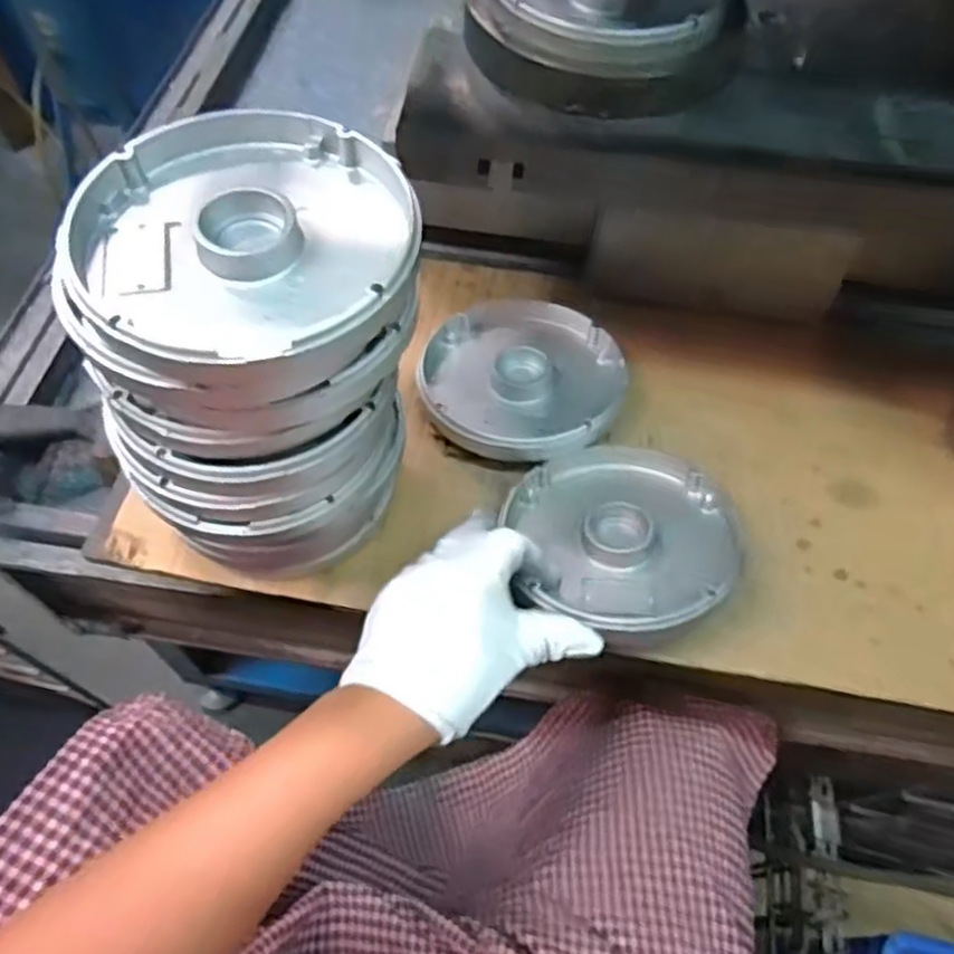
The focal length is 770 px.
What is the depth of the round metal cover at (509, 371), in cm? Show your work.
Edges: (416, 380), (628, 380)
Physical span ≈ 14.8 cm
Span in pixels = 628 - 416 = 212 px
Depth = focal length * physical span / span in pixels = 770 * 14.8 / 212 = 53.8 cm
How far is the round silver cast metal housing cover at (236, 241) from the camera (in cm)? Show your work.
Edges: (54, 257), (418, 257)
Physical span ≈ 15.5 cm
Span in pixels = 418 - 54 = 364 px
Depth = focal length * physical span / span in pixels = 770 * 15.5 / 364 = 32.8 cm
